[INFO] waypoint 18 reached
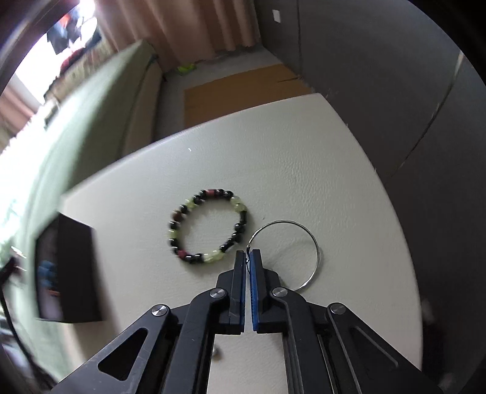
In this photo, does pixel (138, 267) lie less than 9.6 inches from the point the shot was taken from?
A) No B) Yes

B) Yes

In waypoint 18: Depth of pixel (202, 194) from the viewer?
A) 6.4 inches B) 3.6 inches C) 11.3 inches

A) 6.4 inches

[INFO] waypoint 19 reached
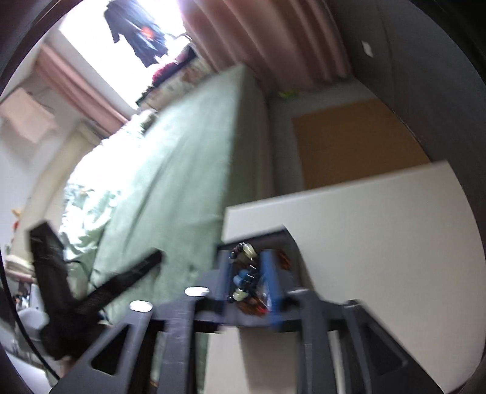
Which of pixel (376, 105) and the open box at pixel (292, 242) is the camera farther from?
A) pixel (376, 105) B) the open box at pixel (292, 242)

A) pixel (376, 105)

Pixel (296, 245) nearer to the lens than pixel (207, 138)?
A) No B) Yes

B) Yes

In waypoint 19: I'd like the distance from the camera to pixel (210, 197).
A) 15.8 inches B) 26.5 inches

A) 15.8 inches

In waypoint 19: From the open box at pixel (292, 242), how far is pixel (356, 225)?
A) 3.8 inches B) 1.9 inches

A) 3.8 inches

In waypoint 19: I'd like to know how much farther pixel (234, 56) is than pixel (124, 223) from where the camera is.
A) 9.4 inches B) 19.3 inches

B) 19.3 inches

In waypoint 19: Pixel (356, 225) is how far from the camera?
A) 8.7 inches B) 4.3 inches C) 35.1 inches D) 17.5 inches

A) 8.7 inches

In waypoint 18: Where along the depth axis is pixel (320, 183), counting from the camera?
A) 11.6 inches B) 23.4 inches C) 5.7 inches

C) 5.7 inches

